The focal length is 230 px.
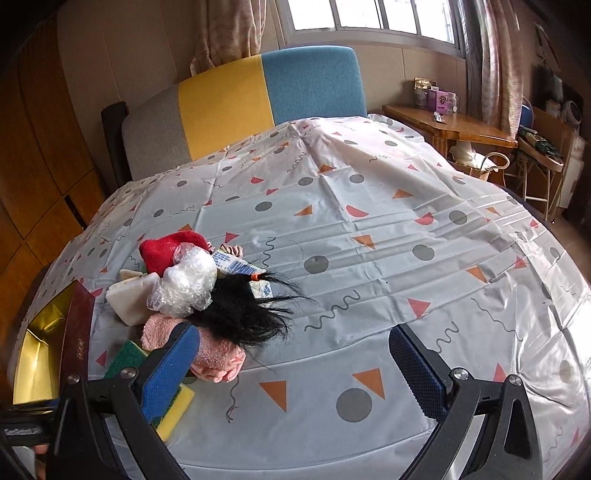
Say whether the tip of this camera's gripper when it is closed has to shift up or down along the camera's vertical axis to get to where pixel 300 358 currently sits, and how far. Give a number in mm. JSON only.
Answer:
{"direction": "down", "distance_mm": 59}

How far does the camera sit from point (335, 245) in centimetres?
29.7

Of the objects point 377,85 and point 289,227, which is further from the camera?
point 377,85

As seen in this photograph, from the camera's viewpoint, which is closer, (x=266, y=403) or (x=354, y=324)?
(x=266, y=403)

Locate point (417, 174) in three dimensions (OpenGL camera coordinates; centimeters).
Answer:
(22.8, 15.5, -35.5)

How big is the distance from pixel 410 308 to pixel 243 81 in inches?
36.64

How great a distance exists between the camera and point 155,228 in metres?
0.421

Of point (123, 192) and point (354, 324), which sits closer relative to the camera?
point (354, 324)

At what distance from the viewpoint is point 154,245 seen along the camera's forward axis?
239 millimetres

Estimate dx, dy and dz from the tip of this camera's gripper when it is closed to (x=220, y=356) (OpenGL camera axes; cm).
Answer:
(-6.5, -4.9, -4.7)

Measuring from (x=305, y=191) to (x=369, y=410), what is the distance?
1.160 feet

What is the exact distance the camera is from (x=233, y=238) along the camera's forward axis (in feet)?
1.127

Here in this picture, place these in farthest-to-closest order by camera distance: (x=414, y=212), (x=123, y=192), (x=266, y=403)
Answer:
(x=123, y=192)
(x=414, y=212)
(x=266, y=403)

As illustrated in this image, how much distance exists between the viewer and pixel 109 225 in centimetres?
49.9

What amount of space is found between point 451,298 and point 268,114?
33.72 inches

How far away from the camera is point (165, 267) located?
0.232 meters

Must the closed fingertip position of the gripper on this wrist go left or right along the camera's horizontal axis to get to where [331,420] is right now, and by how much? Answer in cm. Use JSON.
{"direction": "right", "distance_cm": 3.0}

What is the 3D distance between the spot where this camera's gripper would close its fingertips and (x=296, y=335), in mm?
99

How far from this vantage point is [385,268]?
0.255m

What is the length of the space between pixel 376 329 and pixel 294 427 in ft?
0.397

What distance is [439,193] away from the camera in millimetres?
313

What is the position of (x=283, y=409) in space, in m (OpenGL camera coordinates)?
(-0.009, -0.132, -0.166)

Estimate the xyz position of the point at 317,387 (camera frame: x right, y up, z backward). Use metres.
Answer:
(0.021, -0.114, -0.177)

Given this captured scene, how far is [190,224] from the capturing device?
0.398 meters

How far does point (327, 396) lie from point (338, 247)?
184 mm

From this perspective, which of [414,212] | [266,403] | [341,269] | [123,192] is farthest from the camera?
[123,192]

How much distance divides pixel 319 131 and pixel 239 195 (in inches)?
10.19
